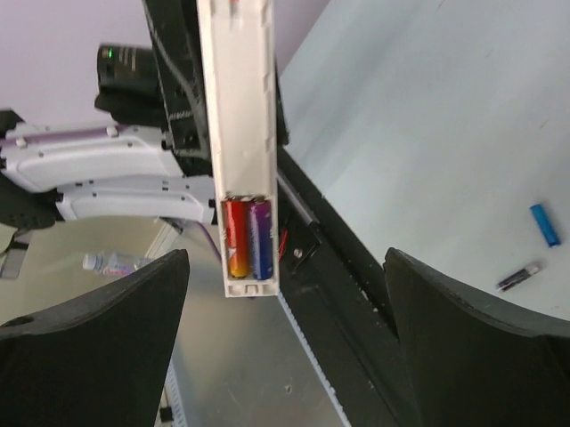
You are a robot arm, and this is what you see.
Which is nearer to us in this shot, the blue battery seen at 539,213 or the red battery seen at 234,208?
red battery
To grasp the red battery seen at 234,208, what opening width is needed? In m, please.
0.011
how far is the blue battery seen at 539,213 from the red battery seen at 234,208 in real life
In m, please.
0.318
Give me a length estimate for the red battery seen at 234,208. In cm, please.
4.1
